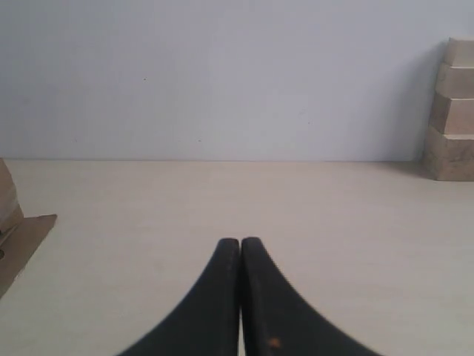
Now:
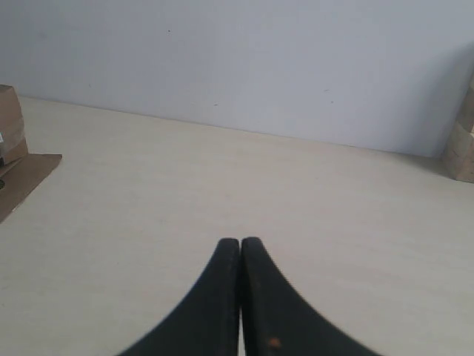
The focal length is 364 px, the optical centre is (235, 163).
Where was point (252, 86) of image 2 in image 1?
[231, 119]
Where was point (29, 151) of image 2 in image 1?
[25, 216]
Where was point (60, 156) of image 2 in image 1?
[55, 215]
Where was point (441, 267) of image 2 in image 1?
[433, 271]
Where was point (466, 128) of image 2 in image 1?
[439, 130]
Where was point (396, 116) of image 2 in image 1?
[372, 127]
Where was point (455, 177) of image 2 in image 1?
[437, 178]
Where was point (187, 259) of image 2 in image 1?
hidden
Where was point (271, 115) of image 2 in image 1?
[253, 143]
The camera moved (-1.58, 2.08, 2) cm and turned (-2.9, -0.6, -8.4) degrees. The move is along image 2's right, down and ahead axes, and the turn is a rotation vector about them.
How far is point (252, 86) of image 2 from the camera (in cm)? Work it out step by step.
In image 1: (231, 119)
Lens distortion: small
With the camera's turn undone = (231, 119) rotated by (2.9, 0.6, 8.4) degrees = (243, 100)
Shift in y = 100 − 86 = 14 px
Pixels from centre = 100 − 163 = -63 px
Depth = (focal length × move down − pixels from centre × move ahead) / shift = (364 × 2.08 − (-63) × 2) / 14 = (757.12 − (-126)) / 14 = 883.12 / 14 = 63.1 cm
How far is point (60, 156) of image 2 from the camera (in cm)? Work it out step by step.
In image 1: (55, 215)
Lens distortion: small
With the camera's turn undone = (55, 215) rotated by (2.9, 0.6, 8.4) degrees = (56, 170)
Shift in y = 170 − 156 = 14 px
Pixels from centre = 170 − 163 = 7 px
Depth = (focal length × move down − pixels from centre × move ahead) / shift = (364 × 2.08 − 7 × 2) / 14 = (757.12 − 14) / 14 = 743.12 / 14 = 53.1 cm
